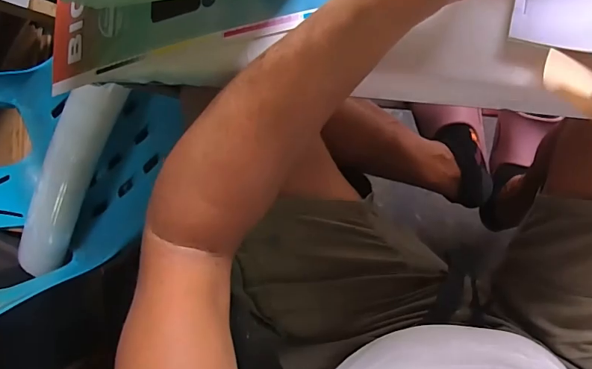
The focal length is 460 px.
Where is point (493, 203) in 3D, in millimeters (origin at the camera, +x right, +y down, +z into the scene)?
(322, 34, 703)

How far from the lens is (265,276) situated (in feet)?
1.573

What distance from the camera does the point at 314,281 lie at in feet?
1.532

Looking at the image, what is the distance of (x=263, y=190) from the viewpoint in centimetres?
28.3

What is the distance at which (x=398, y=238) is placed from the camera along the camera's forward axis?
1.754 feet

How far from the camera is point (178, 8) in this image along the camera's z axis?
309 mm

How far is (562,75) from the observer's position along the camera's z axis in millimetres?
215

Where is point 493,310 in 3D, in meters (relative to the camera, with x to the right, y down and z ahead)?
(0.205, 0.139, 0.447)

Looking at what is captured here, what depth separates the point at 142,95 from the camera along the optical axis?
2.402ft

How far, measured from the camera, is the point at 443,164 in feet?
2.075

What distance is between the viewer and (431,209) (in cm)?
100.7

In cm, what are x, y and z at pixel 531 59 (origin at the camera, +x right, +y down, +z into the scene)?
(14.0, -7.8, 24.5)
